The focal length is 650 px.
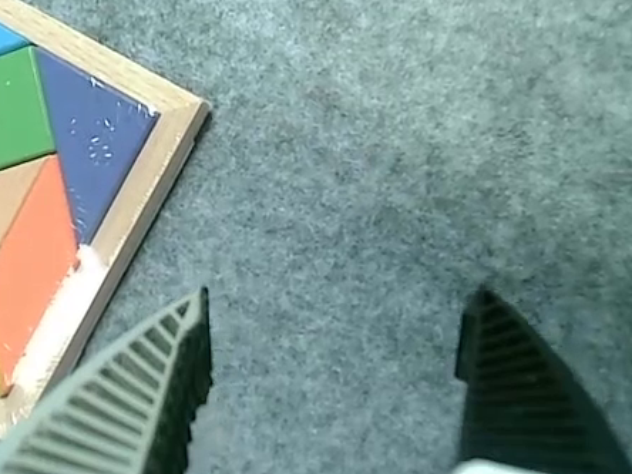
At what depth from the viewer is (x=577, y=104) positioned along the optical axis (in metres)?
0.183

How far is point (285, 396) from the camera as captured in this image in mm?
196

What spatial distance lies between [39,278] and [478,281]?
138mm

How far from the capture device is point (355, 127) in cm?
19.5

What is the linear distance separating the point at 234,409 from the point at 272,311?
32 millimetres

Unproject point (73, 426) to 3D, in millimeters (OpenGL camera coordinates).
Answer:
(-33, -26, -88)

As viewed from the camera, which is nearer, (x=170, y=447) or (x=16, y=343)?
(x=170, y=447)

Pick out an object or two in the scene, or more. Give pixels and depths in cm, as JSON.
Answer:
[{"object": "full tray", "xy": [185, 120], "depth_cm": 19.8}]

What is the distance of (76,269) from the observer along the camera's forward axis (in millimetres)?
206

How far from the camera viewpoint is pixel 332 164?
197 millimetres

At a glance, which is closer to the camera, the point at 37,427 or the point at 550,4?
the point at 37,427

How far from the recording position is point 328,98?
19.8 centimetres

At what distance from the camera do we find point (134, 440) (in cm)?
8.7

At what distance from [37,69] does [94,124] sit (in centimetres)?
2.9

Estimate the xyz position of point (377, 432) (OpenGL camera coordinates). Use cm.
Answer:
(1.7, -5.5, -19.0)

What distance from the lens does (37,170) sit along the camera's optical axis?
0.207 m

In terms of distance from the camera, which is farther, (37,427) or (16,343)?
(16,343)

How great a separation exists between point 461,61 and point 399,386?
9.5 cm
